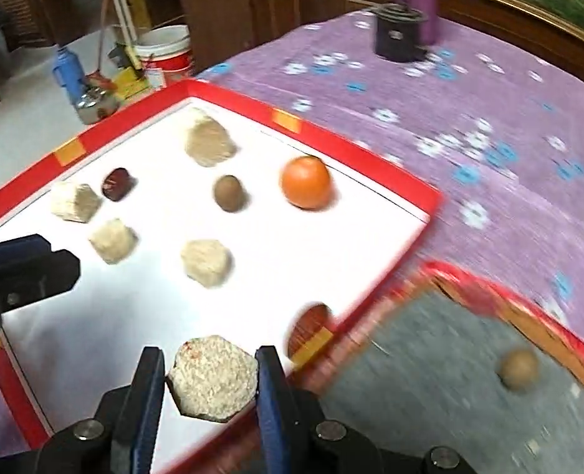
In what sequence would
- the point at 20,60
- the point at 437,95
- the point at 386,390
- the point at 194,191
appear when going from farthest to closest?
1. the point at 20,60
2. the point at 437,95
3. the point at 194,191
4. the point at 386,390

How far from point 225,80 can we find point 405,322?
0.303m

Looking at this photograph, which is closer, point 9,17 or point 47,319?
point 47,319

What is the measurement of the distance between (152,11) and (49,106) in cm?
90.3

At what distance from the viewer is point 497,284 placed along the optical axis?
20.7 centimetres

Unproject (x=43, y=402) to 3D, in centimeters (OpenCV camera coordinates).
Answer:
(-13.1, 9.0, 16.1)

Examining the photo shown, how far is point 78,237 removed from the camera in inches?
9.38

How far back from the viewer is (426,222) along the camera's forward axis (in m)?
0.216

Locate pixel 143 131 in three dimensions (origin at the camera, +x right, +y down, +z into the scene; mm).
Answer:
(-132, -99, 323)

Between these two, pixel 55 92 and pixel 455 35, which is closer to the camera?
pixel 455 35

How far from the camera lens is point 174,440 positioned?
0.509 feet

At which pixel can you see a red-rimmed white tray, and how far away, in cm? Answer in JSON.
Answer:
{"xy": [373, 167], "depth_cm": 25.8}

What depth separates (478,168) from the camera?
290 millimetres

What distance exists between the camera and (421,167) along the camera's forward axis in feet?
0.952

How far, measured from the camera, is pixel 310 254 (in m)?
0.229

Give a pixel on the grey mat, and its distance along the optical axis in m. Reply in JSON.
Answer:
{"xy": [439, 382], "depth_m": 0.174}

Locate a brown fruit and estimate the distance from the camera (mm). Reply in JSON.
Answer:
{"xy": [518, 368], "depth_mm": 161}

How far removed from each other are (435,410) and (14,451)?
8.78 inches

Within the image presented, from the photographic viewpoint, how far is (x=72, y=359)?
0.179m

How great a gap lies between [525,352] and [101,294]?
0.791 ft

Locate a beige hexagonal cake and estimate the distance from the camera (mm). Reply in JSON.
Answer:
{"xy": [212, 377], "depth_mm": 104}
